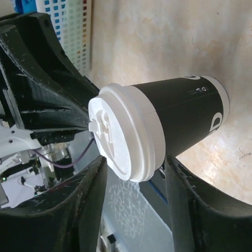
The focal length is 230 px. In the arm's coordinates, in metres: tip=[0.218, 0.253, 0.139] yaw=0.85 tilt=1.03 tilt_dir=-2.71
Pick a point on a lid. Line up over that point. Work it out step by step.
Lid: pixel (121, 131)
Spot straight below the gripper: (251, 112)
Offset right in the picture ≈ -0.024 m
Offset up in the picture ≈ 0.007 m (measured parallel to the ground, though from here the point appears below the landing spot)
Picture right, in the arm's axes = (cos(yaw), sin(yaw)) = (cos(0.85), sin(0.85)) = (0.660, 0.751)
Picture up, in the arm's axes = (-sin(yaw), cos(yaw)) = (-0.751, 0.660)
Move = offset right · picture right + offset up · picture up = -0.024 · (0.660, 0.751) + 0.007 · (-0.751, 0.660) = (-0.021, -0.013) m
New position = tip + move = (0.218, 0.253) + (-0.021, -0.013) = (0.197, 0.240) m
Distance to move = √((-0.021)² + (-0.013)²) = 0.025 m
Already lined up (within 0.02 m)? 0.025 ≥ 0.02, so no
